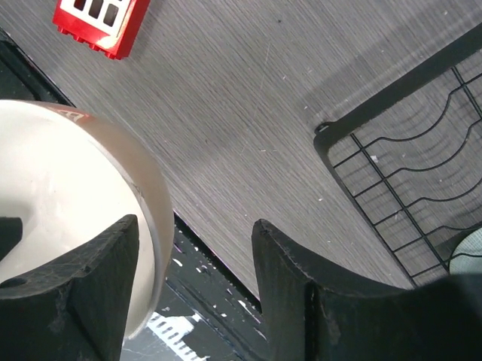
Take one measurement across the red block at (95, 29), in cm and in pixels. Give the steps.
Real span ≈ 7.0 cm
Edges: (58, 29), (138, 29)
Span in the image = 138 - 58 = 80 px
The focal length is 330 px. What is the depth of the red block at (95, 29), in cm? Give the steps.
Distance = focal length * real span / span in the image = 330 * 7.0 / 80 = 28.9 cm
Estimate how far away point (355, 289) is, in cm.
6.7
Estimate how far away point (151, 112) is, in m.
0.328
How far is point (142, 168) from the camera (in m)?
0.129
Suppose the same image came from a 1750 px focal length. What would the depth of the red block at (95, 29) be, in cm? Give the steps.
Distance = focal length * real span / span in the image = 1750 * 7.0 / 80 = 153.1 cm
